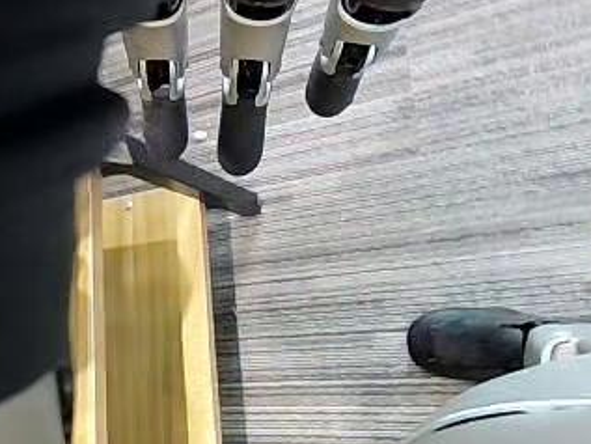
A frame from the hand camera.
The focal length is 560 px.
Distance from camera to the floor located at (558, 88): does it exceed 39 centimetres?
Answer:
Yes.
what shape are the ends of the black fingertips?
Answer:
the ends of the black fingertips are rounded.
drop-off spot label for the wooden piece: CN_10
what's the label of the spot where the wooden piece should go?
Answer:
the wooden piece should go to the spot labelled CN_10.
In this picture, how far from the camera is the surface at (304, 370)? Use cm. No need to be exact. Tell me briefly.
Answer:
That's 59 centimetres.
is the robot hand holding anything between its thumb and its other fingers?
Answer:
no, nothing between them
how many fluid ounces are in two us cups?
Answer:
there are 16 us fluid ounces in two us cups.
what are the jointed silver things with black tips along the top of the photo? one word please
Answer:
fingers
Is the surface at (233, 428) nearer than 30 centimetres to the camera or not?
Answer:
No.
